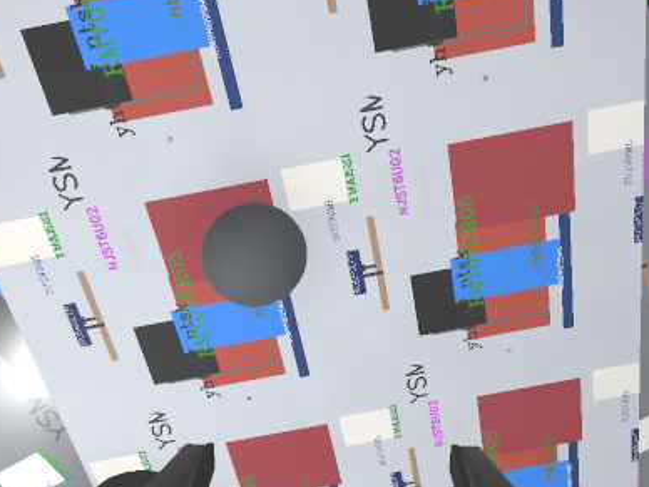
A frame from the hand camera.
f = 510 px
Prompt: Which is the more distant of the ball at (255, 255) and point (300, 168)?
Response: point (300, 168)

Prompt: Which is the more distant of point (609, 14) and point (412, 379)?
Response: point (412, 379)

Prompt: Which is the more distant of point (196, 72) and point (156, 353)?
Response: point (156, 353)

